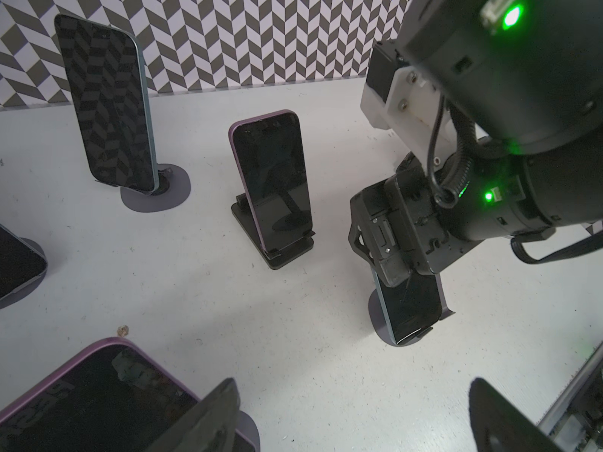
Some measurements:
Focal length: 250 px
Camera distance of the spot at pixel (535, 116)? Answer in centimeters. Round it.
7 centimeters

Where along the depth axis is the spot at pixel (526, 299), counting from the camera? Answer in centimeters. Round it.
34 centimeters

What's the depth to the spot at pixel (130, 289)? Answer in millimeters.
328 millimeters

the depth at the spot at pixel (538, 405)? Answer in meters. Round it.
0.26 meters

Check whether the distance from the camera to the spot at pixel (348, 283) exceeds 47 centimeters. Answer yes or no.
no

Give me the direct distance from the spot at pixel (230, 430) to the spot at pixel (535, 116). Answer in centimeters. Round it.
14 centimeters

